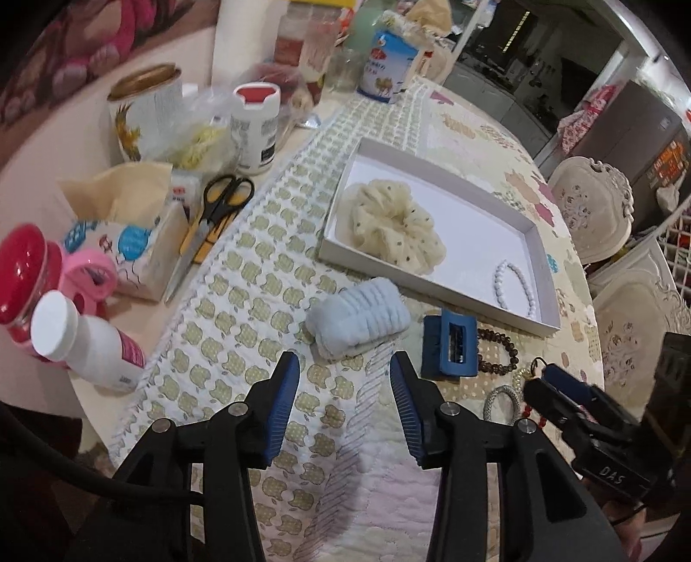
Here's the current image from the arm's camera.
Measured from the camera, point (244, 144) is 250mm away.
Relative to the camera, point (184, 96) sits at a depth of 183mm.
Point (499, 388) and point (551, 221) sit about 487mm from each other.
Straight-line distance, point (564, 199) to point (184, 96): 1223mm.
Comparing point (551, 221) and point (499, 388), the smaller distance from the camera belongs to point (499, 388).
The depth at point (504, 370) is 253mm.
Of point (564, 199) and point (558, 292), the camera is closer to point (558, 292).
